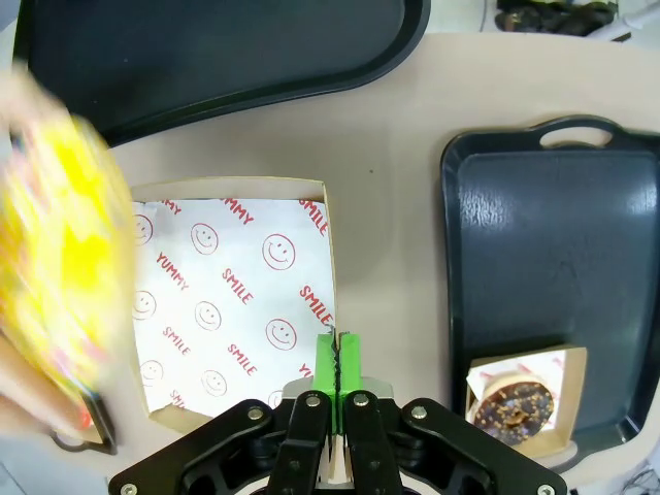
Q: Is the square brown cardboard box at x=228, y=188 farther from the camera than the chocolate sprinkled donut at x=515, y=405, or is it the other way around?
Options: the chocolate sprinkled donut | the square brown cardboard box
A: the chocolate sprinkled donut
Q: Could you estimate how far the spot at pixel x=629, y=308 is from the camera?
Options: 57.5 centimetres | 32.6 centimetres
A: 32.6 centimetres
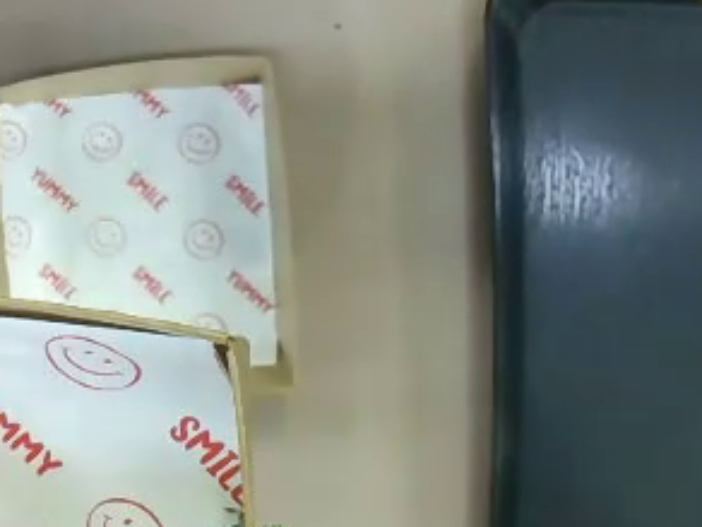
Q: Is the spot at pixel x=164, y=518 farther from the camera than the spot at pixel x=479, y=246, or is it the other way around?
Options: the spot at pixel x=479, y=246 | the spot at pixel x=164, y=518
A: the spot at pixel x=479, y=246
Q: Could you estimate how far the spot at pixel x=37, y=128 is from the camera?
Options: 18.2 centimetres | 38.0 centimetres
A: 38.0 centimetres
